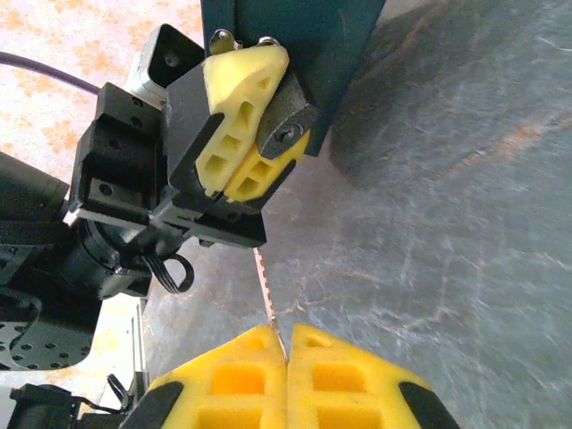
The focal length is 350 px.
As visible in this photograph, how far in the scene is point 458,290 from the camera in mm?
134

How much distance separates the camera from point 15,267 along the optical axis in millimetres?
202

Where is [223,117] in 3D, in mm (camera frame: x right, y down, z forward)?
(-27, -38, 141)

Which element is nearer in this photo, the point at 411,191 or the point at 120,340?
the point at 411,191

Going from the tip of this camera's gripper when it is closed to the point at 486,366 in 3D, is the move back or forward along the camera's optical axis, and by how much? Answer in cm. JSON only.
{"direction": "forward", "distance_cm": 2.4}

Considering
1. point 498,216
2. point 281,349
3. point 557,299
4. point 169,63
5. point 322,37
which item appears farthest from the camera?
point 169,63

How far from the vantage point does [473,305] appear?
127 mm

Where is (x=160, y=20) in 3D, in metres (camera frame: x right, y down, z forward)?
(-0.228, -0.338, 0.612)

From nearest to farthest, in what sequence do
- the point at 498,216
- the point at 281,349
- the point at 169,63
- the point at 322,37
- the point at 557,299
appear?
1. the point at 281,349
2. the point at 557,299
3. the point at 498,216
4. the point at 322,37
5. the point at 169,63

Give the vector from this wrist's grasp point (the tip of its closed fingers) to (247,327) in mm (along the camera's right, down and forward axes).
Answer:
(-34, 55, 179)

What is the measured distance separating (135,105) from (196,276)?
282 mm

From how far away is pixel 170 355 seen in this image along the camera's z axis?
16.55 inches

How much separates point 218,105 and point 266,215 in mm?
175

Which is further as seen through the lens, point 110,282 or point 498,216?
point 110,282

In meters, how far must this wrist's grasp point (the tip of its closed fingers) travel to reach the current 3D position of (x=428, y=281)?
0.080

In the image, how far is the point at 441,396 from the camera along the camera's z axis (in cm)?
12.7

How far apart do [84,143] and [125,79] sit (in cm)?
52.4

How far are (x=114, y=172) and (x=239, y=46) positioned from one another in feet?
0.278

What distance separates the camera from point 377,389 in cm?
6.2

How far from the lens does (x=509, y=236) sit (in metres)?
0.124

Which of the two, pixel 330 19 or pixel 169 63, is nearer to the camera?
pixel 330 19

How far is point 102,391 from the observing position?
0.701m

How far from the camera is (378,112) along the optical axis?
0.215 meters

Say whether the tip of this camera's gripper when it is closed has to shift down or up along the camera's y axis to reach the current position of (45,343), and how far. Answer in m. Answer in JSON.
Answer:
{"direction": "down", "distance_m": 0.052}

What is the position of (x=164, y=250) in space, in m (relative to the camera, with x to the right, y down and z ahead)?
(-0.072, 0.023, 0.201)
